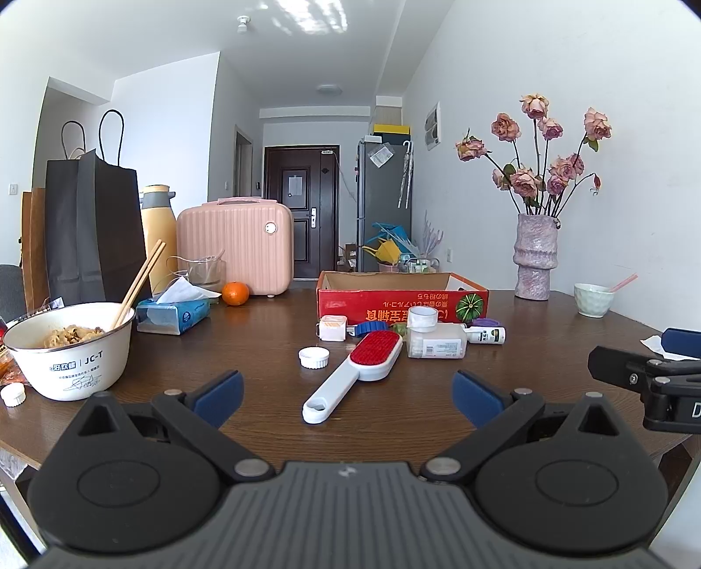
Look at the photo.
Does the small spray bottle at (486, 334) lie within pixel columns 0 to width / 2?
no

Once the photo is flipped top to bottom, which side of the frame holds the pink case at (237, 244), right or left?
left

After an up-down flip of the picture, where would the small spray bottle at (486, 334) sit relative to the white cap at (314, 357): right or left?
right

